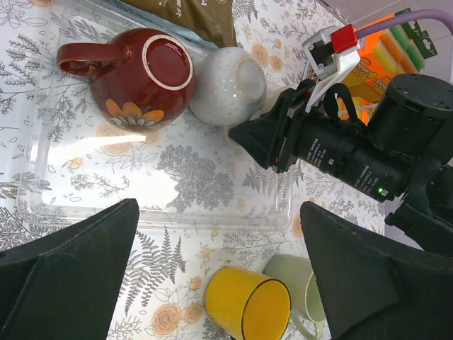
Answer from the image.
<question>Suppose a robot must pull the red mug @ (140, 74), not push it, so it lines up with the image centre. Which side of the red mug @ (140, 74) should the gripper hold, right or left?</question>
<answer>Right</answer>
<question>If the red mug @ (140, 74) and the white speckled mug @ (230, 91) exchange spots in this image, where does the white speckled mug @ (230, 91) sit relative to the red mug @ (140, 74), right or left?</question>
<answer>Left</answer>
